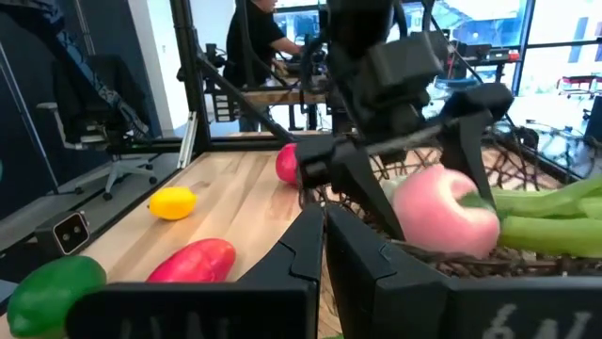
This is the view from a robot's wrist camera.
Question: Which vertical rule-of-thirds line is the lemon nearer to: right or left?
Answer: left

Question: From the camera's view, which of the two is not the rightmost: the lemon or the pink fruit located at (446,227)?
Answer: the lemon

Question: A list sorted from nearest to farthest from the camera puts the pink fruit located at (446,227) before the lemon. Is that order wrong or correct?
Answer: correct

